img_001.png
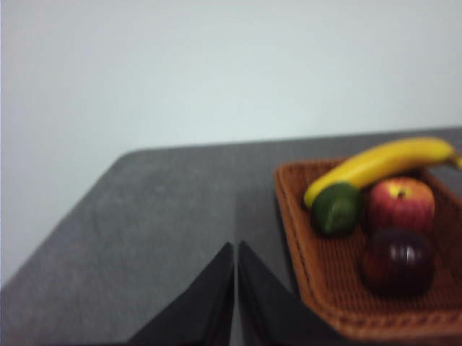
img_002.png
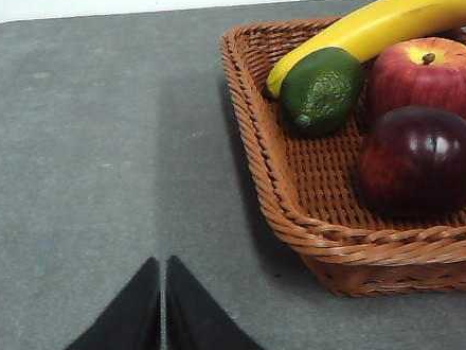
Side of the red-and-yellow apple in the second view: right.
